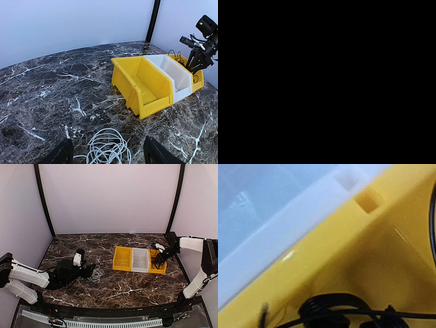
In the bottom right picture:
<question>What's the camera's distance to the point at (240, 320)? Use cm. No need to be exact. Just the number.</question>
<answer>8</answer>
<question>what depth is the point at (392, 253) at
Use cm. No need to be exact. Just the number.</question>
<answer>16</answer>
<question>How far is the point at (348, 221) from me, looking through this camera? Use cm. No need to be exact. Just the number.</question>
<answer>8</answer>
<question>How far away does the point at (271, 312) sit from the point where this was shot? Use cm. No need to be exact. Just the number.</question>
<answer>8</answer>
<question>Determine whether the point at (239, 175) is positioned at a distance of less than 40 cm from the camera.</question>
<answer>yes</answer>
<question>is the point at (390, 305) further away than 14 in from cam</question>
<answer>no</answer>
